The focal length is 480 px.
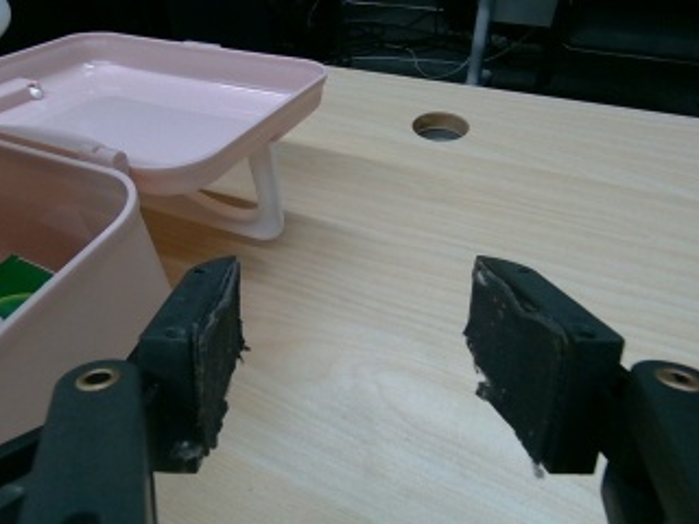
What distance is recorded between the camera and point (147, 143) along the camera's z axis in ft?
0.874

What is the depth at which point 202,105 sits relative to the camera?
0.305 meters

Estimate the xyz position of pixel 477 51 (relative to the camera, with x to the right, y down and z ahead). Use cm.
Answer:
(41.9, -69.7, 159.8)

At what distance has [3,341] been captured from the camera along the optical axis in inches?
5.06

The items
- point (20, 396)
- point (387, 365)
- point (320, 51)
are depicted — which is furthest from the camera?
point (320, 51)

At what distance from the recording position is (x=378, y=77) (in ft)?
1.656

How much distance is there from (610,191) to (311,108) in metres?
0.233

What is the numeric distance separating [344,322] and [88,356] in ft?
0.497

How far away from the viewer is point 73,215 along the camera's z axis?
204 mm

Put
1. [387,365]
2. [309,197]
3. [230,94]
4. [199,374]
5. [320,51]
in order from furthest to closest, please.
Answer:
[320,51] > [309,197] > [230,94] > [387,365] > [199,374]

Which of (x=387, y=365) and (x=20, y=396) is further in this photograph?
(x=387, y=365)

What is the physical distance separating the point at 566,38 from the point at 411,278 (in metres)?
1.011

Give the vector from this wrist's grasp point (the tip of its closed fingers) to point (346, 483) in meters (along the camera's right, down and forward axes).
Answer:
(-0.002, 0.097, 0.108)

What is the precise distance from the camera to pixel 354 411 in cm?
24.6

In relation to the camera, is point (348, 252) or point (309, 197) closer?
point (348, 252)

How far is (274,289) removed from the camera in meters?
0.304

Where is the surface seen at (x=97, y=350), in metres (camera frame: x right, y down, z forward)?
(-0.092, 0.032, 0.167)

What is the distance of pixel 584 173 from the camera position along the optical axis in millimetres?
379

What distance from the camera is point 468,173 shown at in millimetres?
382

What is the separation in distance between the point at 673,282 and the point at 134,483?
0.336 metres

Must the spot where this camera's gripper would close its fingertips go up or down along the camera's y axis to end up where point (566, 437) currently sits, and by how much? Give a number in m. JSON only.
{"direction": "down", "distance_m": 0.021}

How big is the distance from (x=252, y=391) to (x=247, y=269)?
0.301ft

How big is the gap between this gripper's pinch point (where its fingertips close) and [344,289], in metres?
0.190

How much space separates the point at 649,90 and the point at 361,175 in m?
1.697

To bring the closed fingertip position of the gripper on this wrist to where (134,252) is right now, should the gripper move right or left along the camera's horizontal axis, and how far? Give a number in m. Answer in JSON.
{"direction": "left", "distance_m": 0.080}

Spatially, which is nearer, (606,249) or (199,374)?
(199,374)

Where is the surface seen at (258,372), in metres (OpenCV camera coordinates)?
(-0.051, 0.062, 0.262)
